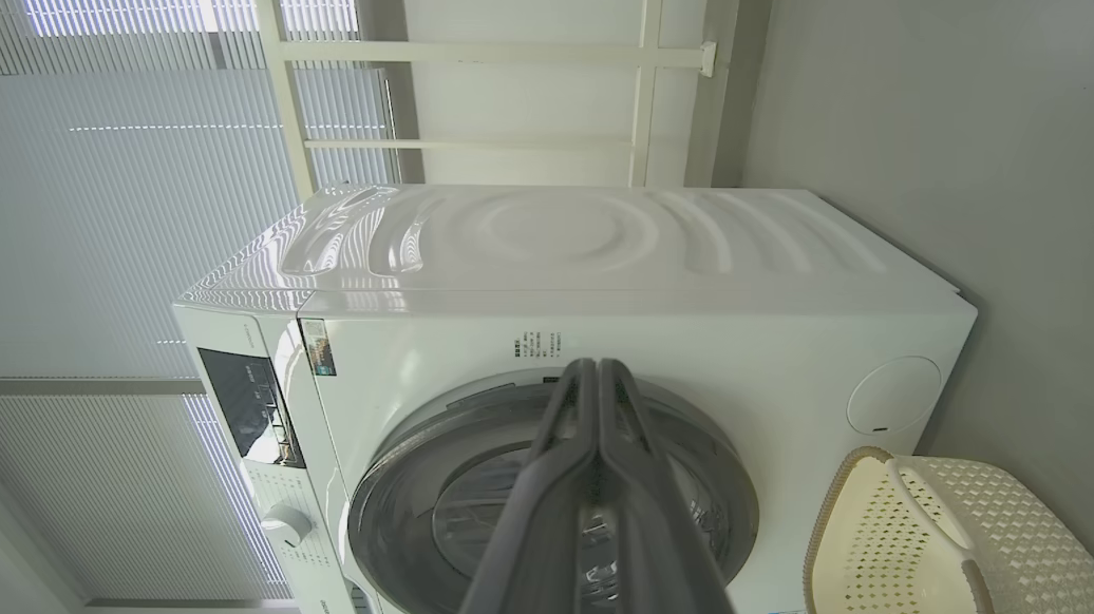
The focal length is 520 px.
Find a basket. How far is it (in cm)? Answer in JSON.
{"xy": [899, 592], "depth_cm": 58.7}
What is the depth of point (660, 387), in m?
0.495
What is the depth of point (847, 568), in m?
0.599
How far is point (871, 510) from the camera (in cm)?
56.9
